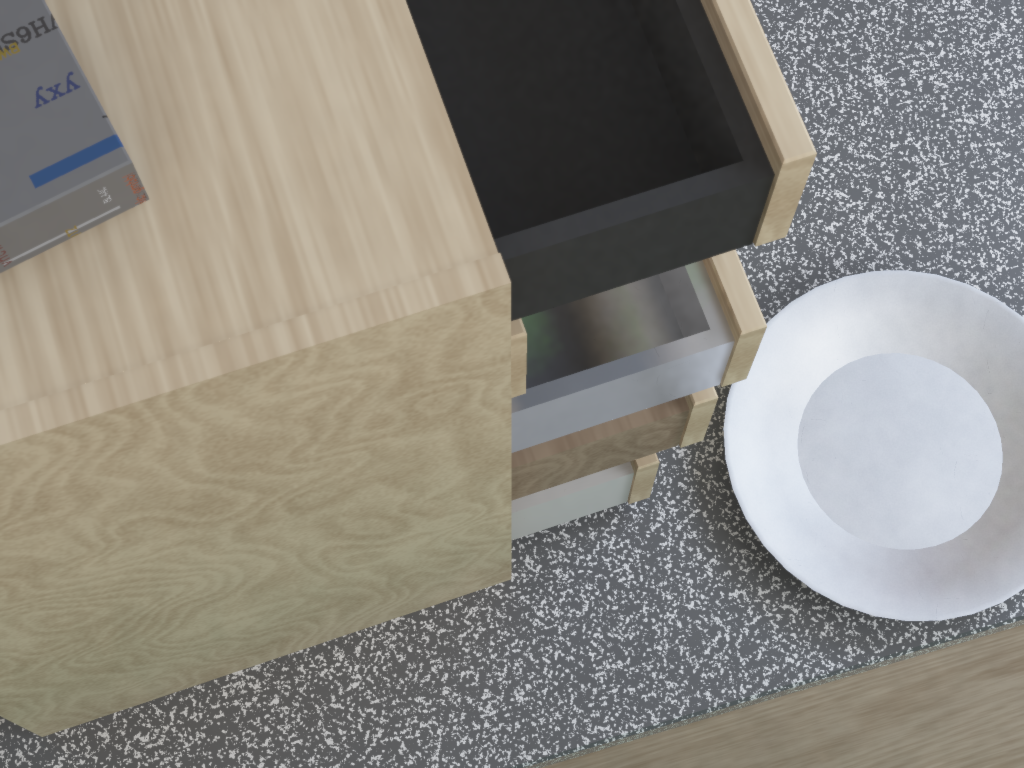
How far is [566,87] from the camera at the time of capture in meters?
0.652

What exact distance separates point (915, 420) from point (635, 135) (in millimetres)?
386

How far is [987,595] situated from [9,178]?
59.0 centimetres

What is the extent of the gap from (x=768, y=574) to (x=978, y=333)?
0.590ft

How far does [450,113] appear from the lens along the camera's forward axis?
0.649 m

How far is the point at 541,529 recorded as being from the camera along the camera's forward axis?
3.093 ft

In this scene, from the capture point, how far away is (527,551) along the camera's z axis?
0.952 m

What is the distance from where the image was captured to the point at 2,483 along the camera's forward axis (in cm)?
55.5

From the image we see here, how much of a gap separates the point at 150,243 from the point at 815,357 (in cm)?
51.6

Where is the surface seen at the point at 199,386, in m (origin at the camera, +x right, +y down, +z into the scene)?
(-0.095, 0.001, 0.534)

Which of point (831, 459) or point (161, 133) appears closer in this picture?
point (161, 133)

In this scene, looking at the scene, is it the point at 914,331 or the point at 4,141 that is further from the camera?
the point at 914,331

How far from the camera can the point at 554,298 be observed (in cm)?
61.9

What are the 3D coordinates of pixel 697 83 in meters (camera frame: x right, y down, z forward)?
(0.064, -0.104, 0.608)

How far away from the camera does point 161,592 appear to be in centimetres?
73.6

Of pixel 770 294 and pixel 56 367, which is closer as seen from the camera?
pixel 56 367

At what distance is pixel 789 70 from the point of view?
41.11 inches
